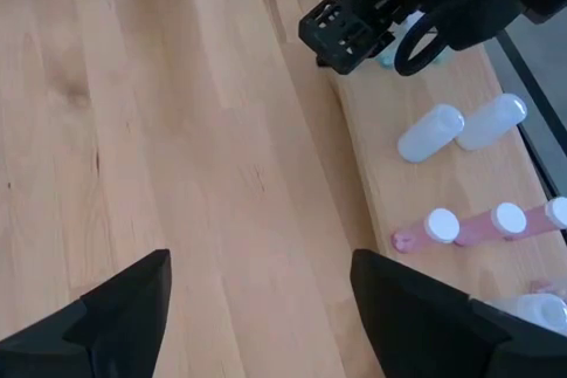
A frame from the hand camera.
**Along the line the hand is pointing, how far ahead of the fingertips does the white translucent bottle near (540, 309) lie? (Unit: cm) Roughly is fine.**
About 15 cm.

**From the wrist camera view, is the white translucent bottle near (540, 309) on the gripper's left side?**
No.

